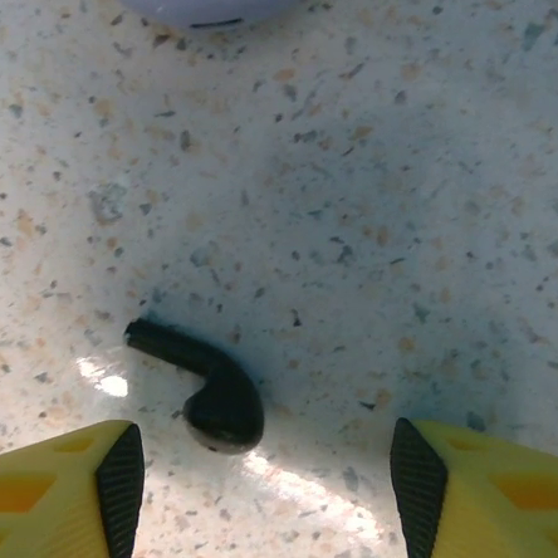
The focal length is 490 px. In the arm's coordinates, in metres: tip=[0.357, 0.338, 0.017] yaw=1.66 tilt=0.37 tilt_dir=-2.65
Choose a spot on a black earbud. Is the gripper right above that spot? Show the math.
Black earbud: at (223, 414)
Going straight down, the gripper lands at: (267, 442)
Offset right in the image ≈ -0.007 m
Offset up in the image ≈ 0.007 m
Image right, in the arm's axes = (cos(yaw), sin(yaw)) = (cos(1.66), sin(1.66)) = (-0.089, 0.996)
Image up, in the arm's axes = (-sin(yaw), cos(yaw)) = (-0.996, -0.089)
Move = offset right * image right + offset up * image up = -0.007 * (-0.089, 0.996) + 0.007 * (-0.996, -0.089) = (-0.006, -0.008) m
Goal = tip + move = (0.357, 0.338) + (-0.006, -0.008) = (0.351, 0.330) m
Distance to move = sqrt((-0.006)^2 + (-0.008)^2) = 0.010 m
Lined up (within 0.02 m)? 0.010 < 0.02, so yes
